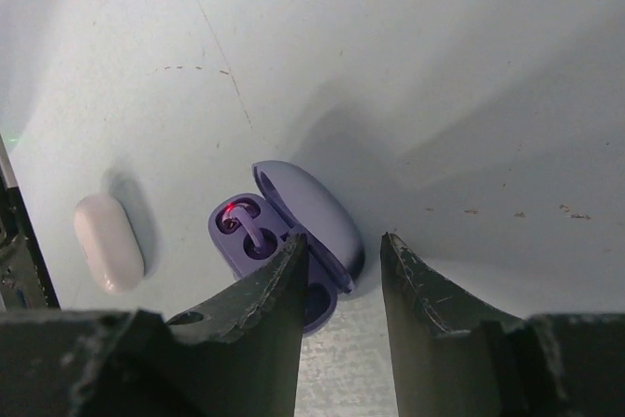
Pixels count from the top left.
Sorting the image centre and the white pebble-shaped charging case @ <102, 225> by x descending, which comes first, the object or the centre?
(a) the centre
(b) the object
Answer:
(a)
Should a rope on the white pebble-shaped charging case @ <102, 225> be pulled rightwards to centre it in the frame?
(a) no
(b) yes
Answer:
(b)
